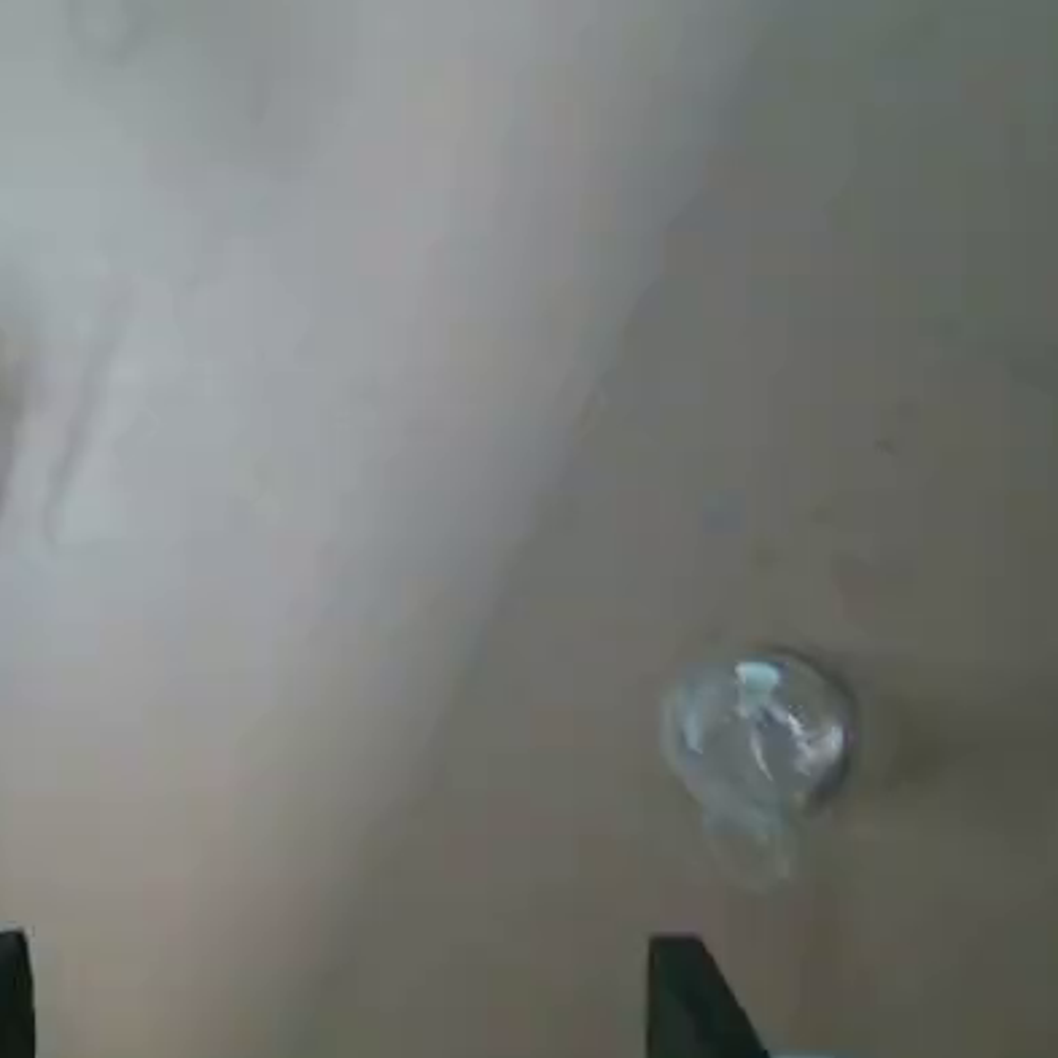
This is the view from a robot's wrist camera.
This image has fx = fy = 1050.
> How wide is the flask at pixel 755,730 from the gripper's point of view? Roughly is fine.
9 centimetres
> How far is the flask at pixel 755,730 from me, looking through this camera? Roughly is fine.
52 centimetres
